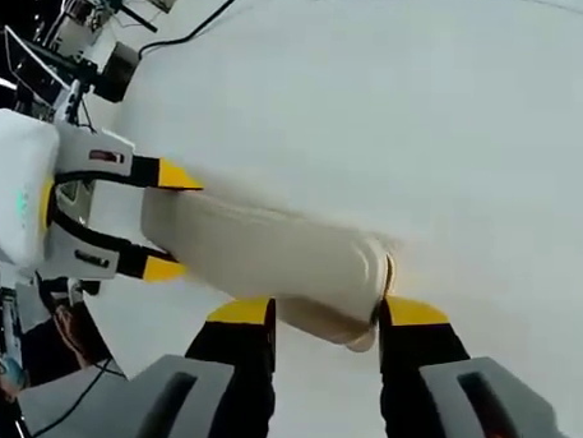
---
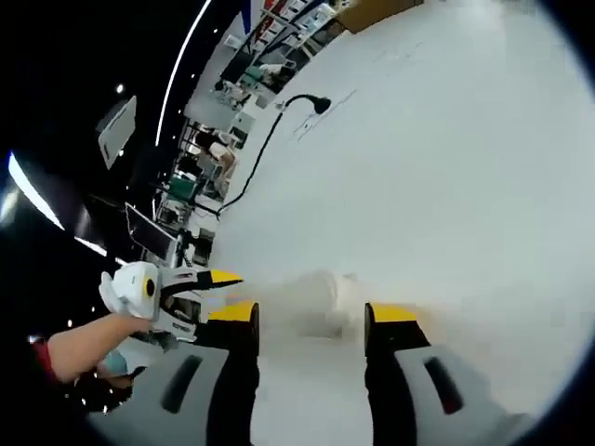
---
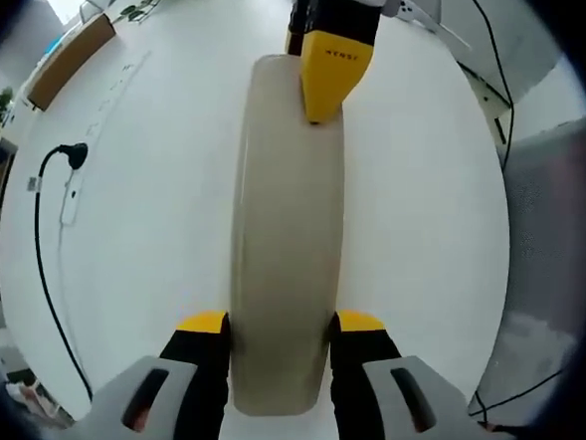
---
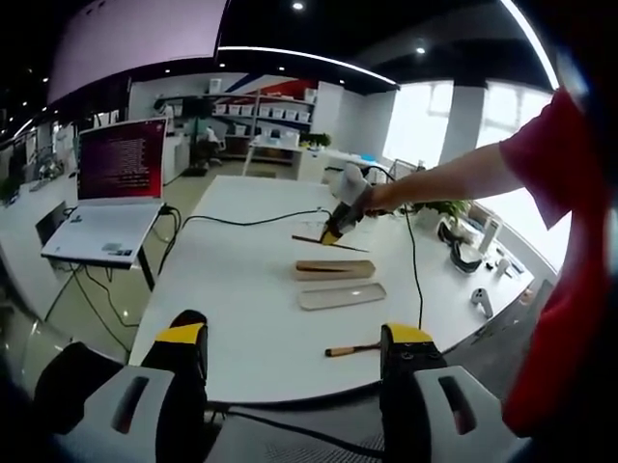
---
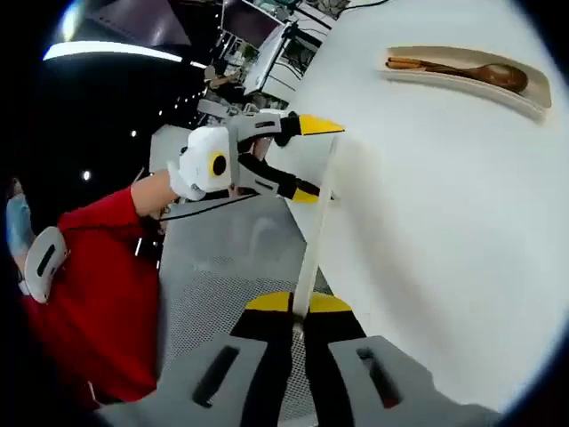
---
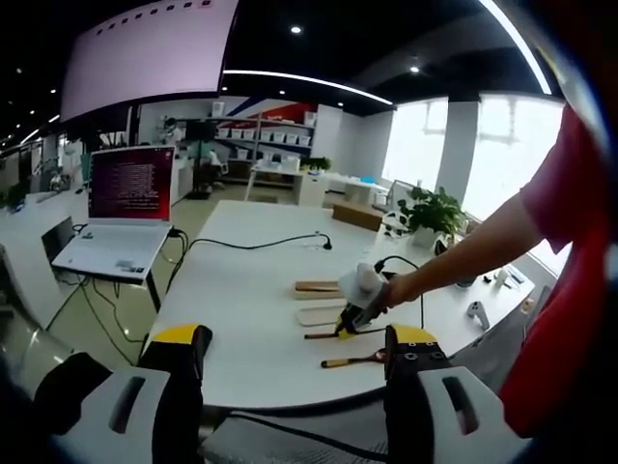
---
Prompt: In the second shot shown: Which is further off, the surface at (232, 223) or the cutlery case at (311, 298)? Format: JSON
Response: {"value": "surface at (232, 223)"}

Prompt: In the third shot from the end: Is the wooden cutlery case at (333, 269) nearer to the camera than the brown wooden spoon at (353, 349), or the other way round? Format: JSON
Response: {"value": "brown wooden spoon"}

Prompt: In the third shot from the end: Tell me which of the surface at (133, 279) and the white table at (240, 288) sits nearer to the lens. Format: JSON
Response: {"value": "white table at (240, 288)"}

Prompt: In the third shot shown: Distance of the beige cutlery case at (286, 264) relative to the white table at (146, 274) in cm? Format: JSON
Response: {"value_cm": 13.9}

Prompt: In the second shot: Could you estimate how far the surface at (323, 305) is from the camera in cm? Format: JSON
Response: {"value_cm": 18.6}

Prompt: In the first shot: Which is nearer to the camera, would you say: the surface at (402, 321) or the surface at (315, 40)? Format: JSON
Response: {"value": "surface at (402, 321)"}

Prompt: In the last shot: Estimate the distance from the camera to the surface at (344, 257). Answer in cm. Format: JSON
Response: {"value_cm": 79.8}

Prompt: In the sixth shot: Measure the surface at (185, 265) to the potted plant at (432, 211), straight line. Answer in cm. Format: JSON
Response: {"value_cm": 121.2}

